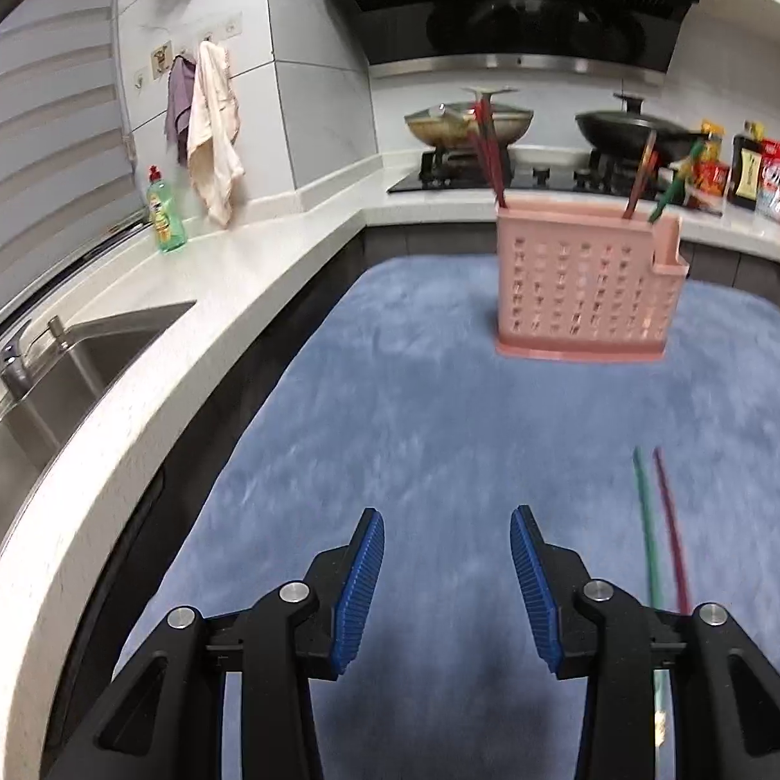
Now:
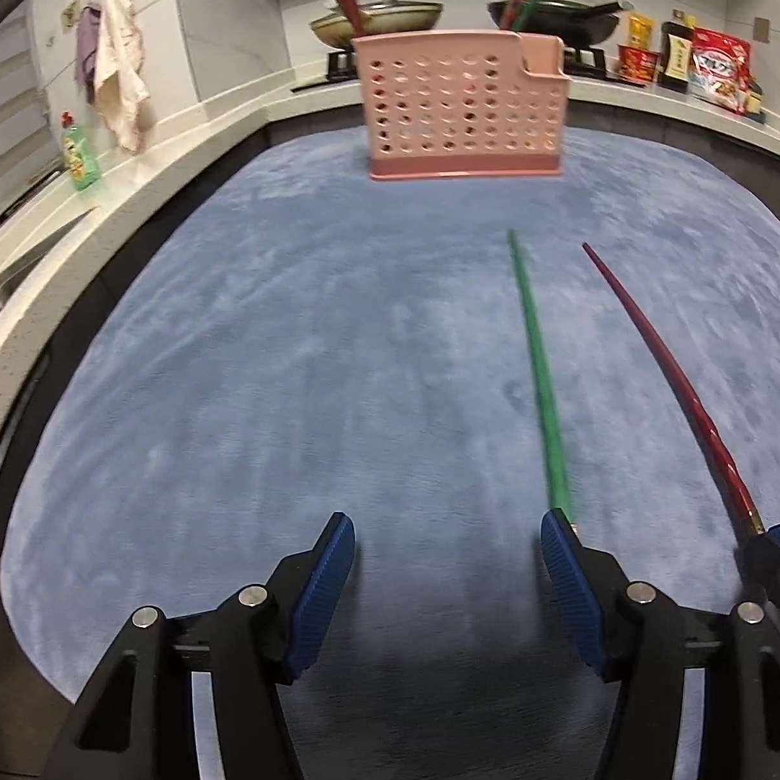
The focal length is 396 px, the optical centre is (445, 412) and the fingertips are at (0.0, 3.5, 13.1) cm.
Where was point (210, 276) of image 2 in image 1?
[354, 452]
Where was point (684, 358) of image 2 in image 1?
[749, 576]
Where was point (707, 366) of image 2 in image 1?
[765, 580]
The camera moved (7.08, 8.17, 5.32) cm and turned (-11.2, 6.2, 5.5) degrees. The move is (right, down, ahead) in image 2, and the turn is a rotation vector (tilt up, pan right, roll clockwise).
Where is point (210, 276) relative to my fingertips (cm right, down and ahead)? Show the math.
Match in image 1: (354, 452)
Lens distortion: too large to triangulate
Depth: about 24.7 cm
Right of the camera: about -17.7 cm
Down from the camera: about -10.3 cm
From the fingertips = (right, down, depth) - fingertips = (-17.7, -10.3, 24.7) - (0.0, 3.5, 13.1) = (-17.7, -13.8, 11.6) cm
Between the fingers? no
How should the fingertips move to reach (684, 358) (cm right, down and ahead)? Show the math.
Match in image 1: (749, 576)
Lens distortion: too large to triangulate
Depth: about 18.5 cm
Right of the camera: about 13.0 cm
Down from the camera: about -3.0 cm
From the fingertips = (right, down, depth) - fingertips = (13.0, -3.0, 18.5) - (0.0, 3.5, 13.1) = (13.0, -6.5, 5.4) cm
Between the fingers? no
